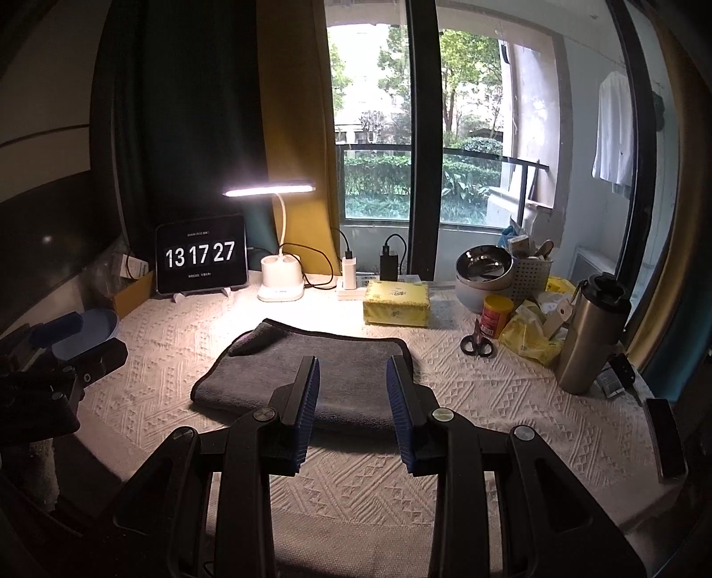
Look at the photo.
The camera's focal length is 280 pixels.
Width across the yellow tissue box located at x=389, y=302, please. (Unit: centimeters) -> Probably around 11.7 cm.
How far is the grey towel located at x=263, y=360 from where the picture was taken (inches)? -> Looks like 15.7 in.
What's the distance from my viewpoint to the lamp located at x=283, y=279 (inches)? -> 23.9 in from the camera.
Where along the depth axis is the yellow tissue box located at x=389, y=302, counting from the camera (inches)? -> Approximately 18.8 in.
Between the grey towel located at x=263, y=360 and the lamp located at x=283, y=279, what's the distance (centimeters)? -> I get 24.7 cm.
